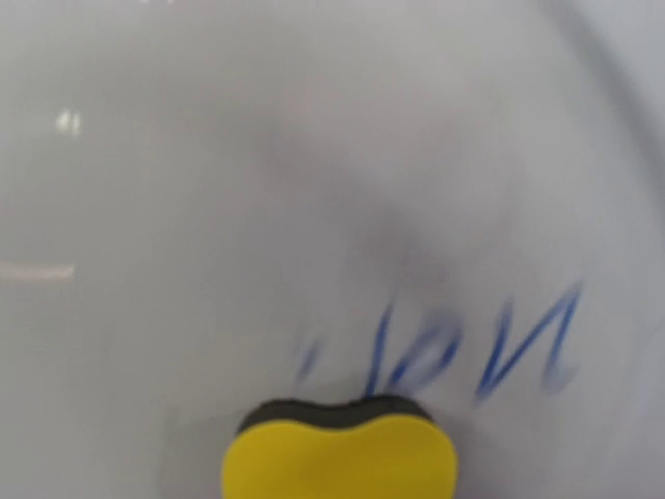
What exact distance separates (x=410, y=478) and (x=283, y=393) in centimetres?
3.3

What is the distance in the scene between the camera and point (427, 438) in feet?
0.323

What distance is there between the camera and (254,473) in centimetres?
9.4

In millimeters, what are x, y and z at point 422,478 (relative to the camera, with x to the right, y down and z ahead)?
(19, 45, 99)

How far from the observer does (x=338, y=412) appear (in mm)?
108

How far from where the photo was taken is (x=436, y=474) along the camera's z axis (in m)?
0.099

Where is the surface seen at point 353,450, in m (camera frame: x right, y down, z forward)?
(0.005, 0.038, 0.098)

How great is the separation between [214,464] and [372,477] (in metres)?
0.036

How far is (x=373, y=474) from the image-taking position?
0.098m

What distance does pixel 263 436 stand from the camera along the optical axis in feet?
0.311

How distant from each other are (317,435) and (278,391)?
19 millimetres

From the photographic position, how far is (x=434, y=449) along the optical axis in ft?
0.323

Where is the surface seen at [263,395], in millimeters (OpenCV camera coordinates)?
(-14, 32, 113)

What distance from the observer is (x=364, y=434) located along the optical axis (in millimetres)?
98

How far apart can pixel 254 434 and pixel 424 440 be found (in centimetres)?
3.3

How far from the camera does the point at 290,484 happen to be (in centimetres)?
9.5
